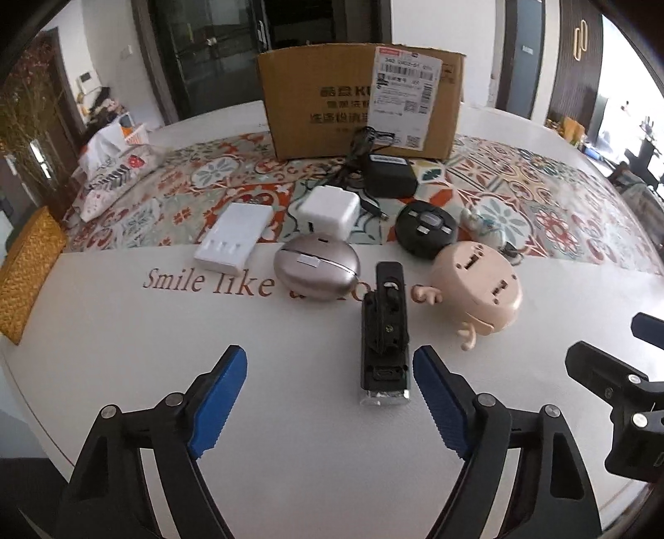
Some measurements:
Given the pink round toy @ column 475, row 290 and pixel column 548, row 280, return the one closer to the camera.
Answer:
The pink round toy @ column 475, row 290.
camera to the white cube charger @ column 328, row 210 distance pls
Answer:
20.1 cm.
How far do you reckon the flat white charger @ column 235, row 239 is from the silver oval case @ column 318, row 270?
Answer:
9.0 cm.
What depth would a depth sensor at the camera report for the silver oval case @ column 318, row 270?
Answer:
16.6 cm.
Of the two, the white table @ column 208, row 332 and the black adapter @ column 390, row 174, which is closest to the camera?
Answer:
The white table.
